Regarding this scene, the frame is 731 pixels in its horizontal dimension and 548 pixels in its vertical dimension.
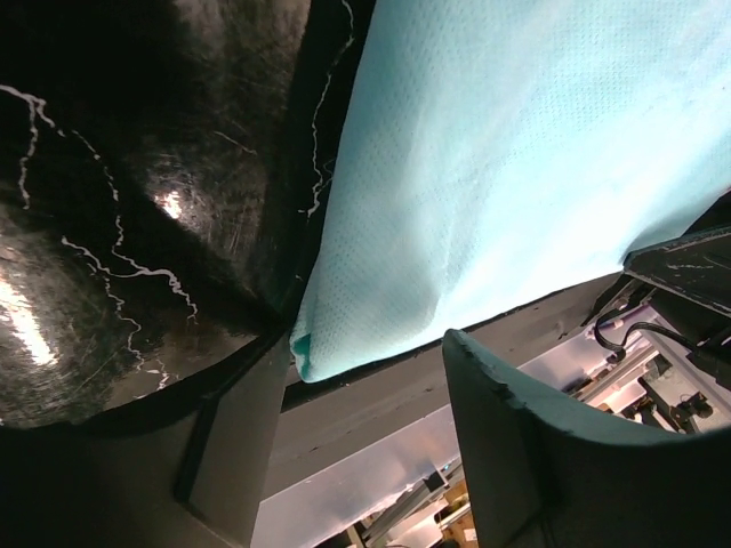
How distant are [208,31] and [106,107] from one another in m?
0.02

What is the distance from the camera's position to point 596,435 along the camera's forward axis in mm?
62

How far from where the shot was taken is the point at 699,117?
168 mm

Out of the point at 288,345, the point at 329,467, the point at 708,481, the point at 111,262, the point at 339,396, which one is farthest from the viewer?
the point at 329,467

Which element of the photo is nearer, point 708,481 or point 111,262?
point 708,481

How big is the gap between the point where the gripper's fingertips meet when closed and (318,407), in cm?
8.5

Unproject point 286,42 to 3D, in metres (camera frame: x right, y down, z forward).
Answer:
(-0.014, -0.041, 0.078)

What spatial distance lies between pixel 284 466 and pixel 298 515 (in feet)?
0.55

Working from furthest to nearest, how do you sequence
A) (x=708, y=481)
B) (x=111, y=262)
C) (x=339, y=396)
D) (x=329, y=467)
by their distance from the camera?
1. (x=329, y=467)
2. (x=339, y=396)
3. (x=111, y=262)
4. (x=708, y=481)

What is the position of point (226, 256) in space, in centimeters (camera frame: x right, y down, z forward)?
(-3.5, -0.5, 11.0)

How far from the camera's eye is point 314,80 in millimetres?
86

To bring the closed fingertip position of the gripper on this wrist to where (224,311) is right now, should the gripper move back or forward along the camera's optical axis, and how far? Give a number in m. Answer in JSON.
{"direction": "back", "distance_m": 0.023}

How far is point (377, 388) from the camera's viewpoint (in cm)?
24.4

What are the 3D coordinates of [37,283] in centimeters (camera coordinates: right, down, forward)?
(-6.6, 0.1, 8.8)

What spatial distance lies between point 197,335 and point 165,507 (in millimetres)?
68

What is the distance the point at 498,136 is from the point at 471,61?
28 millimetres

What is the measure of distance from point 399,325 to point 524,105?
7.4 centimetres

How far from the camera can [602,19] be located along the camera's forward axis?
0.331ft

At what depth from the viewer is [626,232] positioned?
0.728 feet

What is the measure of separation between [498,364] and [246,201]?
71 mm

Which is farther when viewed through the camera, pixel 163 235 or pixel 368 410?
pixel 368 410

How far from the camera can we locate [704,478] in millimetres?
37

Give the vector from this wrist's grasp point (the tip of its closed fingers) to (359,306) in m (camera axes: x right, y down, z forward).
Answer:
(0.000, -0.011, -0.021)

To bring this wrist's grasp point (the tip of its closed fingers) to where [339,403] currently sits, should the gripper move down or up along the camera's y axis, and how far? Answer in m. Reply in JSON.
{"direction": "down", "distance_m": 0.046}

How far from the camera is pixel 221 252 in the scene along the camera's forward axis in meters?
0.11

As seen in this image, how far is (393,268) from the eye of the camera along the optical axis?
0.13m

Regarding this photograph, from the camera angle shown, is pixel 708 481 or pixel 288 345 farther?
pixel 288 345
